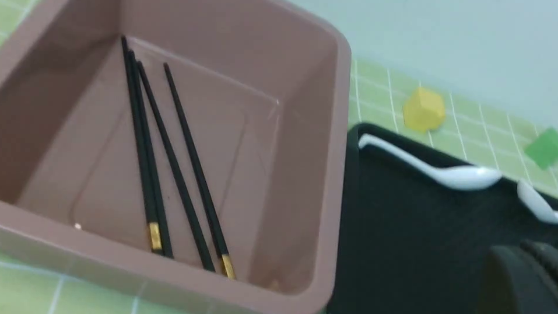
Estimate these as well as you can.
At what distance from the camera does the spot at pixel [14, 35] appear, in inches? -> I'd say 13.2 in.
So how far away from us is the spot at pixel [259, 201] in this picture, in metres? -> Estimated at 0.447 m.
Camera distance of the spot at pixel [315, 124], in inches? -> Maybe 17.1 in.
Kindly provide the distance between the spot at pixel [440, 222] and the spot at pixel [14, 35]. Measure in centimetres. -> ~39.8 cm
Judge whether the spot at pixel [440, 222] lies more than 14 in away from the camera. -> Yes.
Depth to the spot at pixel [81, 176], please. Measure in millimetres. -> Roughly 394 mm.
